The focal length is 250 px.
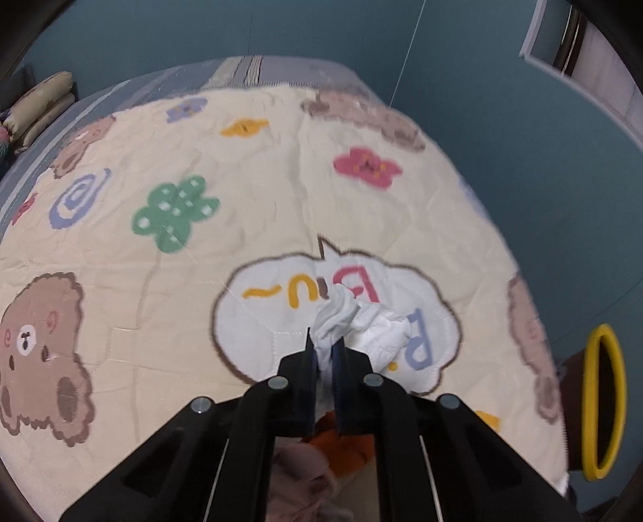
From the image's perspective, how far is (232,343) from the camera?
16.1 centimetres

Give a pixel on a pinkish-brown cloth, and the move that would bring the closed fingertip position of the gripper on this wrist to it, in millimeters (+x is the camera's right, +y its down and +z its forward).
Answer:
[301,470], offset (-9, 60, -40)

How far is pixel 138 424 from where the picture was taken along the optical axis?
0.115 metres

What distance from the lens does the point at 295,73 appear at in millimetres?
660

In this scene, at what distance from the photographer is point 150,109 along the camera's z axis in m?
0.313

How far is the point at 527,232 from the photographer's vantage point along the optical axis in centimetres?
51.9

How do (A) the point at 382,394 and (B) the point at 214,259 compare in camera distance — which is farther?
(B) the point at 214,259

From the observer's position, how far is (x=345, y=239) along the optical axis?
22.1 centimetres

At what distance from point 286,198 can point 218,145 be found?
13.5 centimetres

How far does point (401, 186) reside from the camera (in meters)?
0.268

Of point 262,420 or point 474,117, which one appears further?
point 474,117

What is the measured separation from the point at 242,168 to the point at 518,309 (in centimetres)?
34.5

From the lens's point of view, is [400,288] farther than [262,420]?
Yes

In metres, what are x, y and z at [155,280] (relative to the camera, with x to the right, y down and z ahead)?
(-0.138, 0.006, 0.173)

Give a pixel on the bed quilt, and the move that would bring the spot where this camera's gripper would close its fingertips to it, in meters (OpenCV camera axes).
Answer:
(160, 281), offset (-0.133, -0.028, 0.043)

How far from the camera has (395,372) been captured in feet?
0.541

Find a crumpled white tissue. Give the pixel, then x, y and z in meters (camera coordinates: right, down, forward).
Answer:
[361, 321], at (0.021, 0.026, 0.128)

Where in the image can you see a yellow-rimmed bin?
(603, 402)

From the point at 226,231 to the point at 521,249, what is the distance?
0.753 metres

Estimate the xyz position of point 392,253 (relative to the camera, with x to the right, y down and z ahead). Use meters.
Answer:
(0.064, -0.018, 0.218)

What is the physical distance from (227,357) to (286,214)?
0.451 ft
